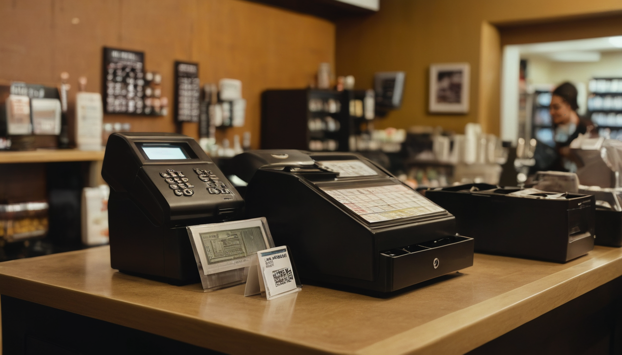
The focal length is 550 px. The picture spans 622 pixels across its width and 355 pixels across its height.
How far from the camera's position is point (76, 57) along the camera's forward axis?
3877 millimetres

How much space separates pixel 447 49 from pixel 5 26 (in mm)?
4289

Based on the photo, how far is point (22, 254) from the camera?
125 inches

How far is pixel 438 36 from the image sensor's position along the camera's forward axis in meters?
6.09

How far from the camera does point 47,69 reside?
3.70m

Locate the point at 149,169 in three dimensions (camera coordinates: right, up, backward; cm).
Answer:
(-32, 2, -110)

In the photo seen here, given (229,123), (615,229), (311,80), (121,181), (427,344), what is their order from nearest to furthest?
(427,344) → (121,181) → (615,229) → (229,123) → (311,80)

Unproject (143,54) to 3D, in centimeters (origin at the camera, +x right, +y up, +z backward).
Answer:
(-131, 97, -433)

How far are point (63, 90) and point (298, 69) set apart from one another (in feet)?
9.80

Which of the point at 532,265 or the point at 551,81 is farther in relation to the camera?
the point at 551,81

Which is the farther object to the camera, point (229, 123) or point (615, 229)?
point (229, 123)

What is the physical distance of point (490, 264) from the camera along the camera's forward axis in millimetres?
1331

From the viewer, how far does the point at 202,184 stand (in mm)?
1137

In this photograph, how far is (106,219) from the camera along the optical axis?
3467mm

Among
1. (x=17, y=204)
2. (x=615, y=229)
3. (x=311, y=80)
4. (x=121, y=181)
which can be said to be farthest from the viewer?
(x=311, y=80)

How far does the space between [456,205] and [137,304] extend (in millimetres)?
897

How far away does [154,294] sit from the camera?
3.38 ft

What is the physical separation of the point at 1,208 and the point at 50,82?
98 centimetres

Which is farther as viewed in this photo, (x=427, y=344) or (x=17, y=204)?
(x=17, y=204)

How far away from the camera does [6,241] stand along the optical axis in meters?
3.13

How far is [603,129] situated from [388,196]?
22.1 ft

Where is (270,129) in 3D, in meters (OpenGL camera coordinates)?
(-0.42, 0.49, -5.61)

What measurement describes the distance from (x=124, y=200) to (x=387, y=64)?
5600 millimetres
